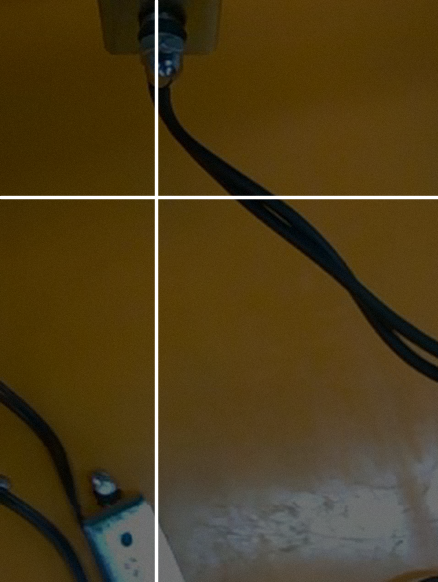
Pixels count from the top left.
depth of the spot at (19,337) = 167 mm
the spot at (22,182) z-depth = 178 mm
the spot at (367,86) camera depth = 195 mm
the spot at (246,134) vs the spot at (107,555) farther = the spot at (246,134)
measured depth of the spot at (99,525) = 140 mm
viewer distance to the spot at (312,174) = 186 mm
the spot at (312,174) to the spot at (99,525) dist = 101 mm
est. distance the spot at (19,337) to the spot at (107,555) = 55 mm
